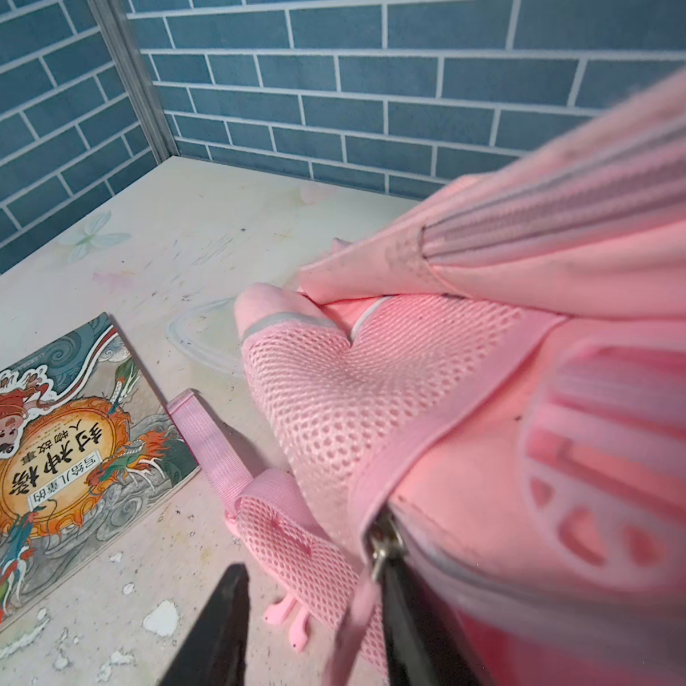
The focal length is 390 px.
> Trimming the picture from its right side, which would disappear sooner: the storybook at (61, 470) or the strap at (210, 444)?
the strap
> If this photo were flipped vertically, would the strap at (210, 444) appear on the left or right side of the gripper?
left
